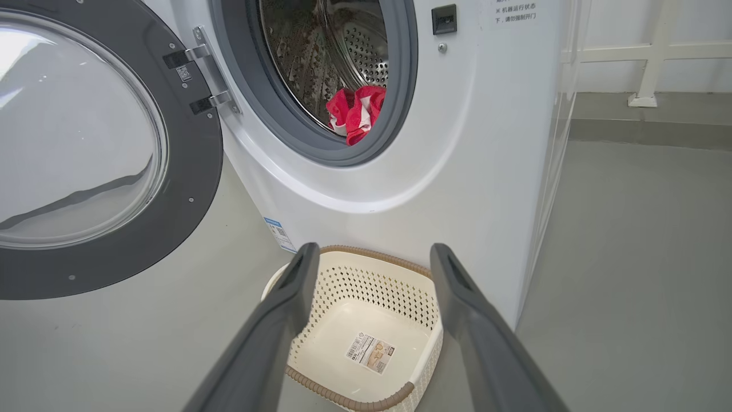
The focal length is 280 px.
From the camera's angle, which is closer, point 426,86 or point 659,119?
point 426,86

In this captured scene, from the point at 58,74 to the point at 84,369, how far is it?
2.053ft

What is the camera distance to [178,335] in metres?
0.597

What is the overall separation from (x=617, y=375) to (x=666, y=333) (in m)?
0.100

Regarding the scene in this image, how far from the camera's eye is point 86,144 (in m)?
0.369

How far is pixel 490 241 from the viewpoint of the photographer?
1.041ft

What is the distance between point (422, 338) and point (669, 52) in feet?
2.858

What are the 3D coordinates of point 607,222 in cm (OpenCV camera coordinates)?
(47.4, 3.4, 52.9)

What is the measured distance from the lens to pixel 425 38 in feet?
0.805

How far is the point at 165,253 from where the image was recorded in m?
0.467

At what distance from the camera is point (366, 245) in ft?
1.583

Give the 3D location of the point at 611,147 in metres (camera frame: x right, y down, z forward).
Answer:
(0.639, -0.148, 0.700)

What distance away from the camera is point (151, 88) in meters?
0.386

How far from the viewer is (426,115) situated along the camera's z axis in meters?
0.291

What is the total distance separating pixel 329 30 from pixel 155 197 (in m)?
0.438

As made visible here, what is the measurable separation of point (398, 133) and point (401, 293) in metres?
0.275

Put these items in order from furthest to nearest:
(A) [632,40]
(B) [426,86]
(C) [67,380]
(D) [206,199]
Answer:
(A) [632,40] → (C) [67,380] → (D) [206,199] → (B) [426,86]

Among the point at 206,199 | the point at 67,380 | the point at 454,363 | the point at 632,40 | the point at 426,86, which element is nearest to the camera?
the point at 426,86

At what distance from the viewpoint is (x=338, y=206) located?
18.16 inches

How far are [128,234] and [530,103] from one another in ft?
1.774

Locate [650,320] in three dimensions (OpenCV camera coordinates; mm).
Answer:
(412, 166, 382)

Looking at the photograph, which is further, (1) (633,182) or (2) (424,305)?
(1) (633,182)

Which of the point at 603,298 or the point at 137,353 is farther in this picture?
the point at 137,353
